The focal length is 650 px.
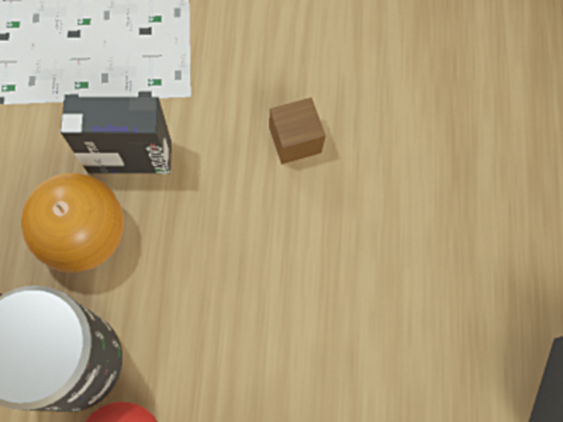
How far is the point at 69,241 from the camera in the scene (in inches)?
17.77

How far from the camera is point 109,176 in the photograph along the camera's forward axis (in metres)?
0.533

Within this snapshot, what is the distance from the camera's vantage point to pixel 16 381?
1.232ft

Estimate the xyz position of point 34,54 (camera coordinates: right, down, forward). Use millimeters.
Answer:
(-216, -137, 565)

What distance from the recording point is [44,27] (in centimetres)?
57.3

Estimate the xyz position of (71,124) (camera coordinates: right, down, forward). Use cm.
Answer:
(-14.9, -6.1, 45.8)

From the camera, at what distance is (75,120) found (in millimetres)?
459

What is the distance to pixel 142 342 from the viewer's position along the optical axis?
1.619ft

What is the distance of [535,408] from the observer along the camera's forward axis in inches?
19.09

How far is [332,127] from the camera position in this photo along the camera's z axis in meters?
0.555

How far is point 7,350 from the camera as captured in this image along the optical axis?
0.381 m

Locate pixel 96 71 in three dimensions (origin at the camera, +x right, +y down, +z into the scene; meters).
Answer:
(-0.161, -0.122, 0.562)

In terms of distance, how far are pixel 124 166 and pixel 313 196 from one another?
0.154 m
